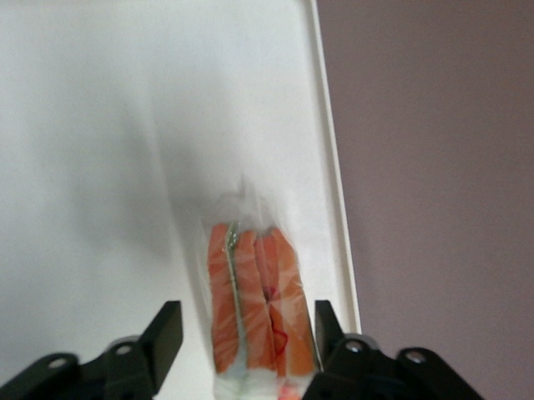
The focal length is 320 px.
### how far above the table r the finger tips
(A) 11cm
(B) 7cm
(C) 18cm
(B) 7cm

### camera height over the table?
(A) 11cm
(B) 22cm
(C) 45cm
(B) 22cm

